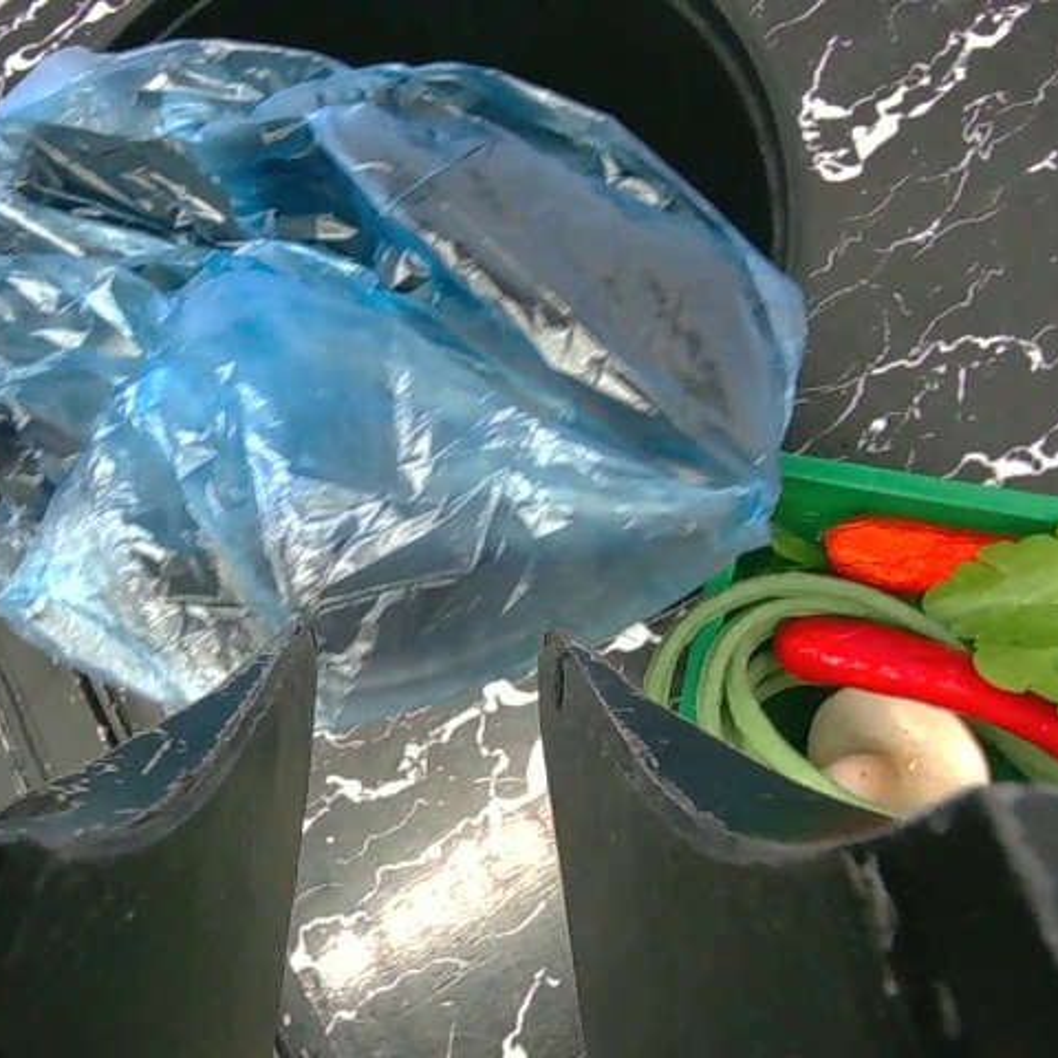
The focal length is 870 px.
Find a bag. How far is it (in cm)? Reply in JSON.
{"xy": [389, 375], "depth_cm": 18.0}
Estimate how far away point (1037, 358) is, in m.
0.429
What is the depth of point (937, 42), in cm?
47.3
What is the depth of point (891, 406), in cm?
44.3
